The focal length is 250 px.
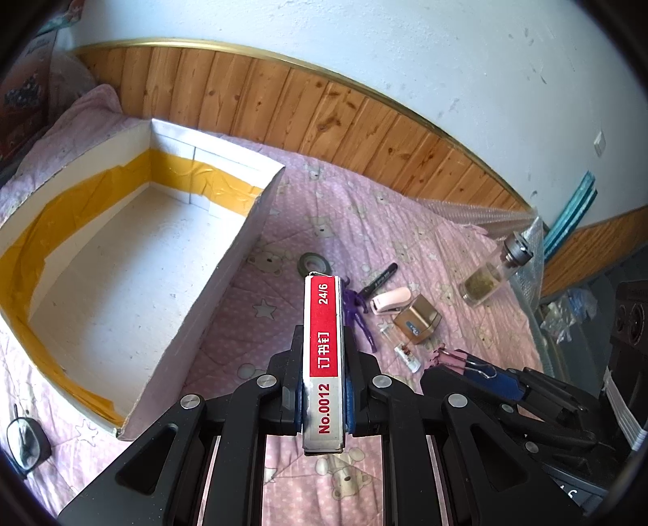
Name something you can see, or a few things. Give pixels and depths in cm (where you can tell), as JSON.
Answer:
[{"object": "white box", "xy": [227, 259]}, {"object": "red staple box", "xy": [324, 356], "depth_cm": 8.4}]

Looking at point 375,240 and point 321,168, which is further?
point 321,168

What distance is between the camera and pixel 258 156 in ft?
0.90

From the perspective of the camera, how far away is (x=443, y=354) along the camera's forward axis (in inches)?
5.22

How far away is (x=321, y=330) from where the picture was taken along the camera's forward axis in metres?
0.09

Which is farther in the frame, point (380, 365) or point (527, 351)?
point (527, 351)

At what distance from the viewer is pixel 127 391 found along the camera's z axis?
16.3cm

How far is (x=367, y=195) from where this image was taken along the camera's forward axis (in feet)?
1.90

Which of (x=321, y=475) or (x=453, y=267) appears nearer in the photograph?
(x=321, y=475)

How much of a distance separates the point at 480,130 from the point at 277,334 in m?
0.71

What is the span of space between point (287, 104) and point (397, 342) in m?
0.54

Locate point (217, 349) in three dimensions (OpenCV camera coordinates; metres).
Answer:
(-0.107, 0.084, 0.235)

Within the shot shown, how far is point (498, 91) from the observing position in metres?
0.41

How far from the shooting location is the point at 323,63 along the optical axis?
0.41m

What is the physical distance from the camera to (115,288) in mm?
216

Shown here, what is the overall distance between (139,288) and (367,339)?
29.1cm

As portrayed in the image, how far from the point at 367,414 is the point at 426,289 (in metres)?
0.42

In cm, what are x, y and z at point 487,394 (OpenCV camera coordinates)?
(7.7, 5.9, 8.6)
